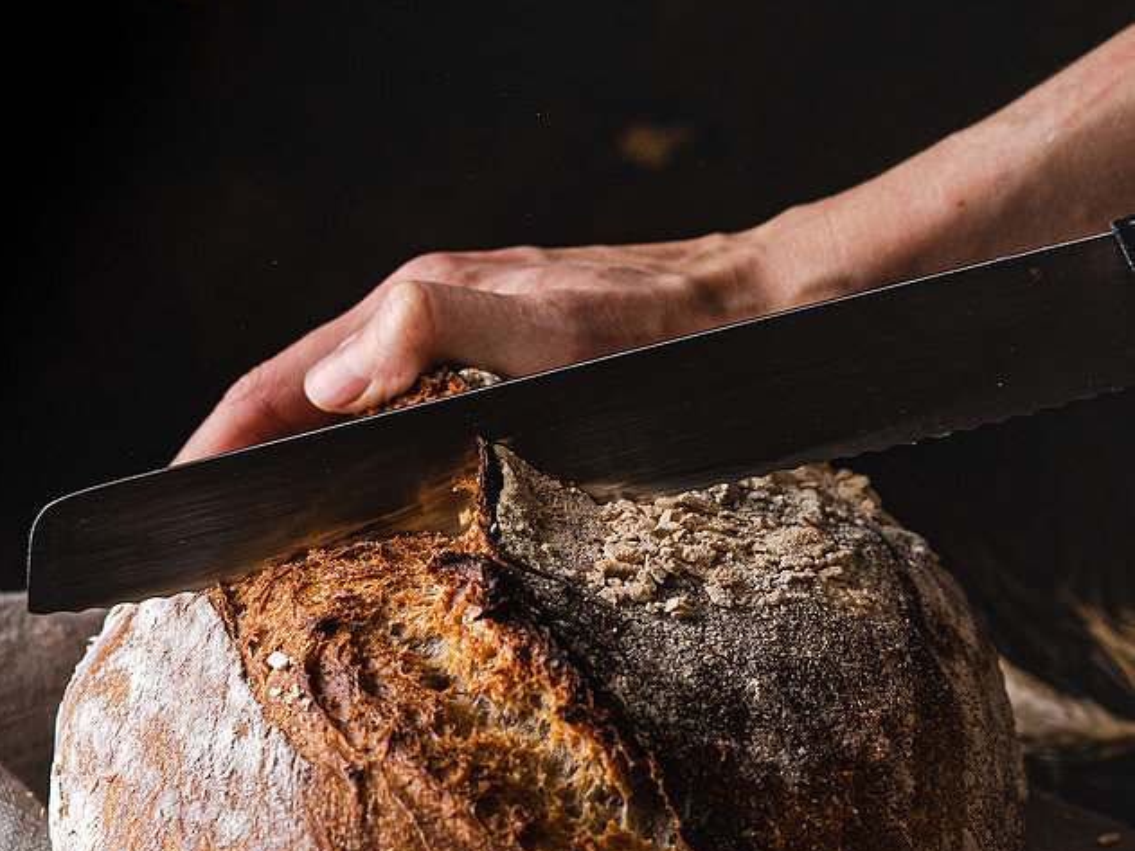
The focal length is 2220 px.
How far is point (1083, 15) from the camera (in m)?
0.697
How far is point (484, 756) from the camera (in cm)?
46.6
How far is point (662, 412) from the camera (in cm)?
51.1
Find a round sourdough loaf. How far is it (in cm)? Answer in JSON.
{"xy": [549, 799], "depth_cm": 46.4}
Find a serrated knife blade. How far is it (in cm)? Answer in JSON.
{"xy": [630, 425], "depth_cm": 51.0}
